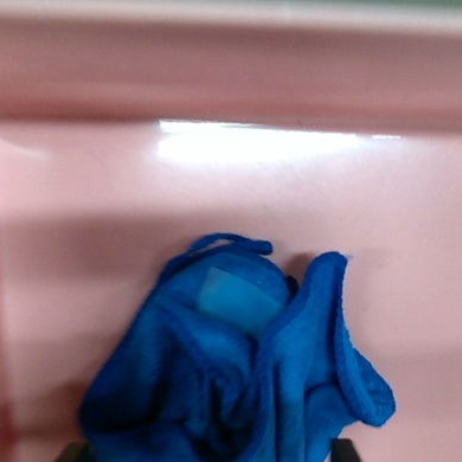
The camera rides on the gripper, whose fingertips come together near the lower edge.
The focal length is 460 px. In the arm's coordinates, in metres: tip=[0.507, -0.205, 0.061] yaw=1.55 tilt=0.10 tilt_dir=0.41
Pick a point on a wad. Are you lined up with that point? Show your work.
Wad: at (226, 402)
Where the gripper would land: (211, 404)
Gap right in the picture ≈ 0.007 m
Gap up in the picture ≈ 0.003 m
Picture right, in the arm's axes = (cos(yaw), sin(yaw)) = (cos(1.55), sin(1.55)) = (0.021, 1.000)
Picture up, in the arm's axes = (-sin(yaw), cos(yaw)) = (-1.000, 0.021)
Move = gap right * picture right + gap up * picture up = 0.007 * (0.021, 1.000) + 0.003 * (-1.000, 0.021) = (-0.003, 0.007) m
Target = tip + move = (0.507, -0.205) + (-0.003, 0.007) = (0.504, -0.198) m
Length of the move = sqrt((-0.003)^2 + 0.007^2) = 0.008 m
Lined up (within 0.02 m)? 0.008 < 0.02, so yes
